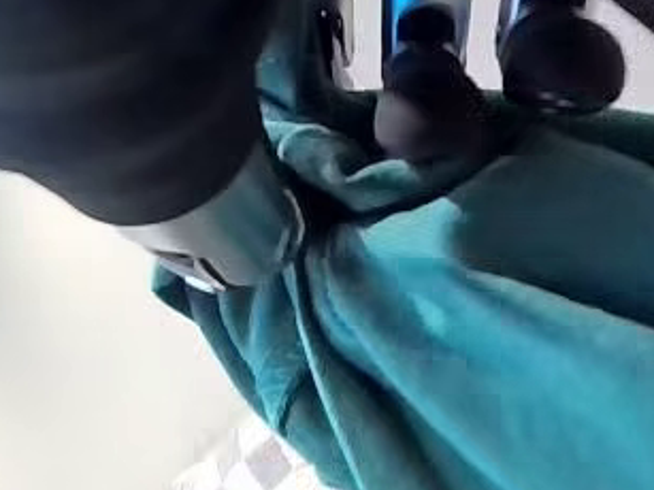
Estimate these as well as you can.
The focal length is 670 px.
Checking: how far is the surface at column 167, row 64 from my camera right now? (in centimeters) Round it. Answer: Roughly 6 centimeters
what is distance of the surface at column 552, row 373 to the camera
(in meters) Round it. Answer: Roughly 0.08 meters
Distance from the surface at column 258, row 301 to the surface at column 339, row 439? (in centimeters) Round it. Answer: Roughly 3 centimeters
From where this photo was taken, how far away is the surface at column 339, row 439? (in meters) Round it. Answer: Roughly 0.10 meters
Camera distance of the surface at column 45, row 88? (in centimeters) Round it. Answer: Roughly 6 centimeters
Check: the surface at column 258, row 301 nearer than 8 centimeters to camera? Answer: No
